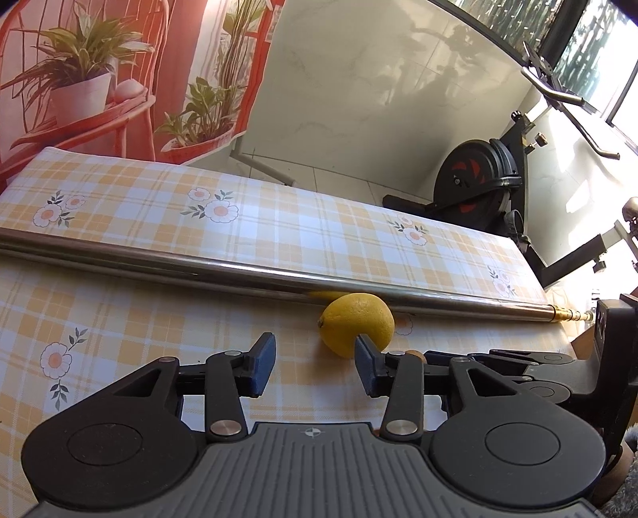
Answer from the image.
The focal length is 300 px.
Query: How far are the long steel pole near (239,275) and the exercise bike near (479,191) from each other? Answer in a sentence.
Result: The real-world distance between the long steel pole near (239,275) and the exercise bike near (479,191) is approximately 114.6 centimeters.
Query: How far are the lemon near (357,325) and the surface at (235,363) from each other? Answer in a sentence.
Result: The real-world distance between the lemon near (357,325) and the surface at (235,363) is approximately 13.6 centimeters.
Query: How far are the surface at (338,77) and the surface at (227,57) from each other? Answer in a sentence.
Result: The real-world distance between the surface at (338,77) and the surface at (227,57) is approximately 55.1 centimeters.
Query: How far are the surface at (256,134) and the surface at (117,335) from each other? Answer in a sentence.
Result: The real-world distance between the surface at (256,134) and the surface at (117,335) is approximately 121.0 centimeters.
